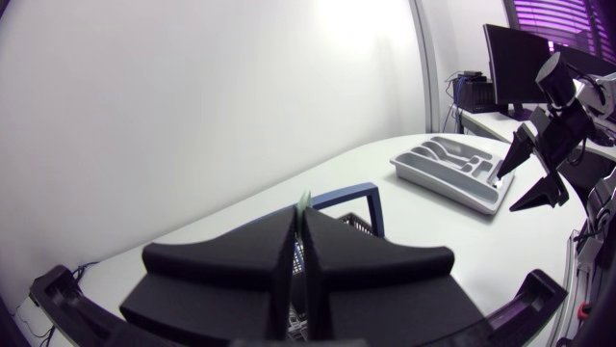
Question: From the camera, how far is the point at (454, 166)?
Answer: approx. 58.3 cm

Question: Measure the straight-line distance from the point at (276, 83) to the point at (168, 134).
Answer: approx. 38.2 cm

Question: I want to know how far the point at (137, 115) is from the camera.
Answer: approx. 48.0 cm

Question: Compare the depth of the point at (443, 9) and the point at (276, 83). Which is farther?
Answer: the point at (443, 9)

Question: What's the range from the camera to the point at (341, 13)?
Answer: approx. 76.7 cm

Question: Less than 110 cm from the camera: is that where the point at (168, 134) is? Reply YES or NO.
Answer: YES

